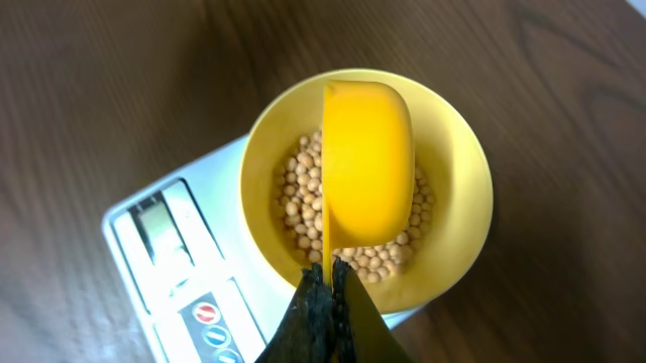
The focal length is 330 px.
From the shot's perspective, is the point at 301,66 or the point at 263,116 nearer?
the point at 263,116

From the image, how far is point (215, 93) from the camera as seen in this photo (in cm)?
26.0

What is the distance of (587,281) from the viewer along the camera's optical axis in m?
0.227

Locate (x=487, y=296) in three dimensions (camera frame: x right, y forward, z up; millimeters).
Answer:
(114, 221, -80)

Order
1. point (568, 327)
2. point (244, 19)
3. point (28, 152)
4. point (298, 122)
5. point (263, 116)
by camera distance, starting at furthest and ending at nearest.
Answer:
point (244, 19) → point (28, 152) → point (568, 327) → point (298, 122) → point (263, 116)

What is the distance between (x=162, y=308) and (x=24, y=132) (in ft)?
0.576

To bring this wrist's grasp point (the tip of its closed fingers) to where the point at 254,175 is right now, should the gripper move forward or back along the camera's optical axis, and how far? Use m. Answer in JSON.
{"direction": "forward", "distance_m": 0.067}

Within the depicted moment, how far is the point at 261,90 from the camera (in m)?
0.262

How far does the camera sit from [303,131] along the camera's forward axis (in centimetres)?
18.9

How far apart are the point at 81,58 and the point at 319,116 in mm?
218

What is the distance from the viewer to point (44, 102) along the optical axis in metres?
0.251

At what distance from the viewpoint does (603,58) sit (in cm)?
28.7

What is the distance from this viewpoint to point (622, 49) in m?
0.290

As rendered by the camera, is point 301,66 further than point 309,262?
Yes

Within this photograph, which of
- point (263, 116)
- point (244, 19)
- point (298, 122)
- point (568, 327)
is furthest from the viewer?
point (244, 19)

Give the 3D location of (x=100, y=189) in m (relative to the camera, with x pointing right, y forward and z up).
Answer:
(-0.157, 0.233, -0.007)

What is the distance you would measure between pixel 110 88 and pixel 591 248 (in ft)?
1.258

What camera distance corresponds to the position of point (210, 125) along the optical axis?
0.251 m

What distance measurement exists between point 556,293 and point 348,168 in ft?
0.702

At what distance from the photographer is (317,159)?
0.620 feet

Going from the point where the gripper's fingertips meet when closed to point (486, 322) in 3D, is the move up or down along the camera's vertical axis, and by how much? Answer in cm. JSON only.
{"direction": "down", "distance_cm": 6.0}

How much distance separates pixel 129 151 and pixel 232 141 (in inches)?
2.99

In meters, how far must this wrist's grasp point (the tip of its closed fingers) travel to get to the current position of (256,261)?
0.112

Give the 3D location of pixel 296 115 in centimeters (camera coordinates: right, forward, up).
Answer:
(-1.3, 17.7, 3.5)

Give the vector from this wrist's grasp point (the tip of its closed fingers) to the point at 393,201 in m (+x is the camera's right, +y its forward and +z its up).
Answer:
(0.023, 0.009, 0.028)

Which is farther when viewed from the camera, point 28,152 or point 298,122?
point 28,152
